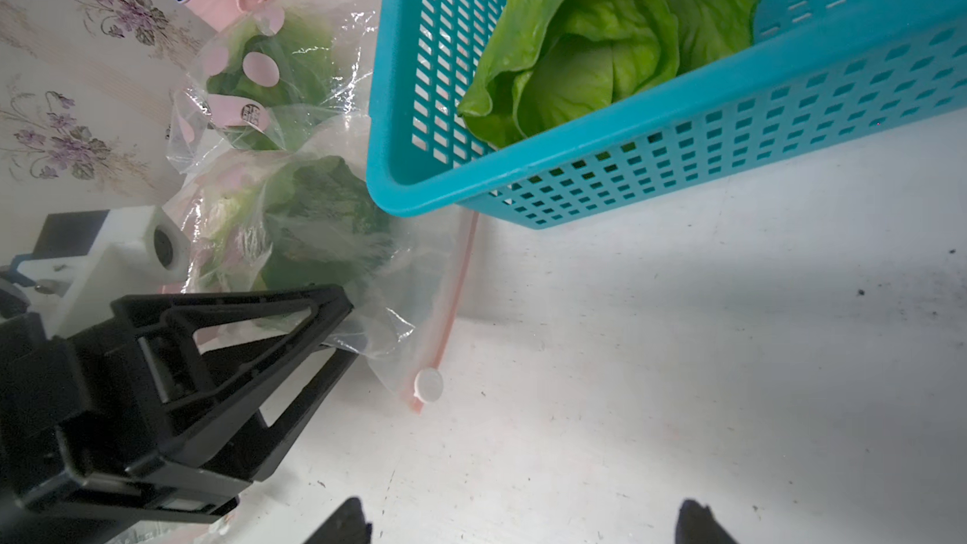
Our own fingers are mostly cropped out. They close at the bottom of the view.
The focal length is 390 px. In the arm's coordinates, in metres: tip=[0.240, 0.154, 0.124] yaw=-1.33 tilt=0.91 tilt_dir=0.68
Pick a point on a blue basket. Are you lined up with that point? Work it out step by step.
Blue basket: at (892, 39)
Going straight down, the gripper lands at: (631, 485)
Error right in the picture ≈ 0.107 m
Error up in the picture ≈ 0.124 m
Picture right, in the arm's axes = (cos(yaw), sin(yaw)) = (cos(-1.33), sin(-1.33)) = (0.238, -0.971)
Picture up, in the arm's axes = (-sin(yaw), cos(yaw)) = (0.971, 0.238)
Move = error right · picture right + error up · picture up = 0.107 · (0.238, -0.971) + 0.124 · (0.971, 0.238) = (0.146, -0.074) m
New position = tip + move = (0.240, 0.154) + (0.146, -0.074) = (0.386, 0.080) m
Distance to move = √(0.146² + (-0.074)²) = 0.164 m
Lined up (within 0.02 m)? 0.164 ≥ 0.02, so no
